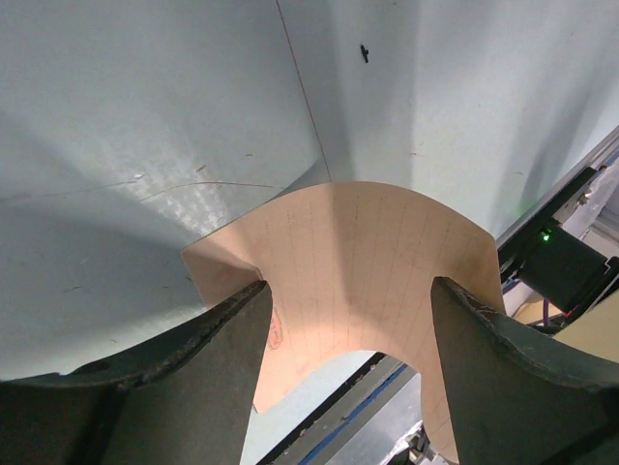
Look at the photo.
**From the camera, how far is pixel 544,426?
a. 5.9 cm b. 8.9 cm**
a

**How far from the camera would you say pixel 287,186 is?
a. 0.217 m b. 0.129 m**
b

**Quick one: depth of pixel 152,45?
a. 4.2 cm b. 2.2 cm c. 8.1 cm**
c

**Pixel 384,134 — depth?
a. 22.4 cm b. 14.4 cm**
b

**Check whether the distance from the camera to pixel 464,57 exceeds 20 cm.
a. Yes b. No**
b

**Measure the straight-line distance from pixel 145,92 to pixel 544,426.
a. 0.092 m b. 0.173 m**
a

